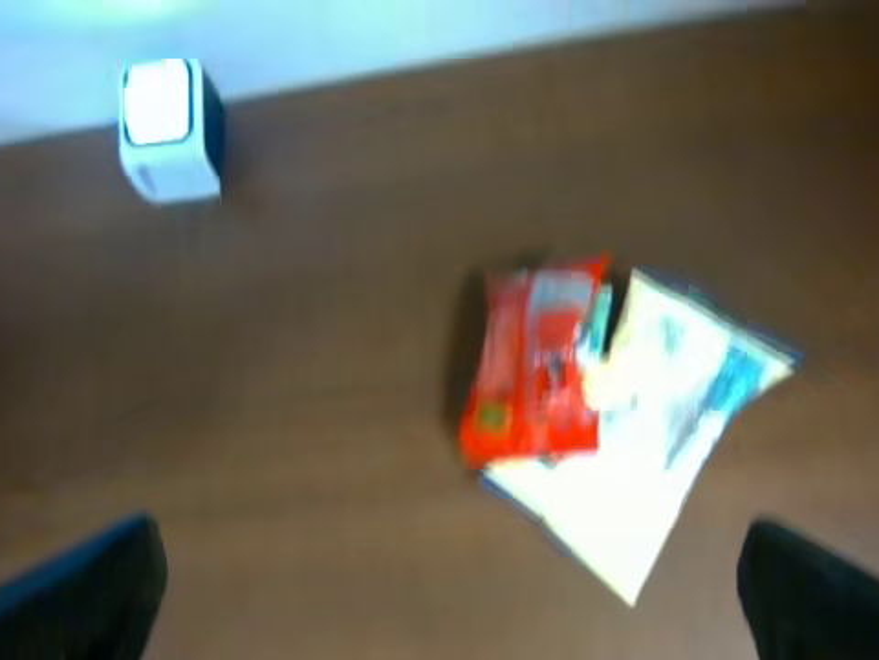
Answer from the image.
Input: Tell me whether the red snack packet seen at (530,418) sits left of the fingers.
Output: nope
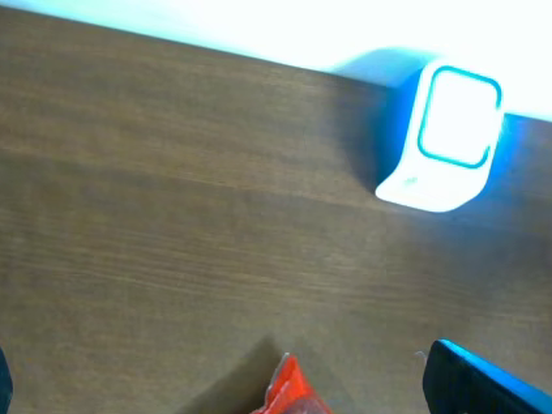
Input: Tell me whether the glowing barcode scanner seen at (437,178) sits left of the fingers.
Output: nope
